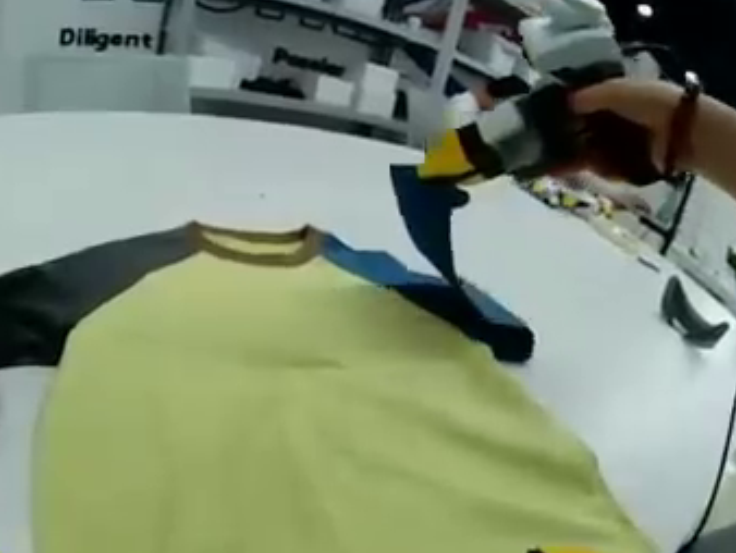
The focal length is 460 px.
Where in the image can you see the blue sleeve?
(436, 257)

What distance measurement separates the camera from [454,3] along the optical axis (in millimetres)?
2442

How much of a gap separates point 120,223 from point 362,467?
0.341 meters

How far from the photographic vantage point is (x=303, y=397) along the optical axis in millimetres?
275

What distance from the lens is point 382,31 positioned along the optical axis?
2.459 meters

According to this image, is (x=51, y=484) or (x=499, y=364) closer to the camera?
(x=51, y=484)

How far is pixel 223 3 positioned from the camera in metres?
2.296

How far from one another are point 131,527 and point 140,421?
0.221ft

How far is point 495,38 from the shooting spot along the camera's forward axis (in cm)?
280.6

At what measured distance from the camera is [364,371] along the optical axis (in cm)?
31.6

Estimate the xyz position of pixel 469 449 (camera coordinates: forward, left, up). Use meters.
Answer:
(0.283, -0.070, -0.109)

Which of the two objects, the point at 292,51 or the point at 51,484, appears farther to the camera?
the point at 292,51

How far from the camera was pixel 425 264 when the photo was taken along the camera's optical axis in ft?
1.796

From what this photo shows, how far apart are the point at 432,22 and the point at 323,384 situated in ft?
9.628

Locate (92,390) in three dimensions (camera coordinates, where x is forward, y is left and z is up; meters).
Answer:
(0.219, 0.153, -0.061)

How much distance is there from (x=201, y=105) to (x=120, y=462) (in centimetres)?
253.1

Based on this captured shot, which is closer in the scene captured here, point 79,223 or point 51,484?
point 51,484

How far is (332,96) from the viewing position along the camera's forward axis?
8.149 ft
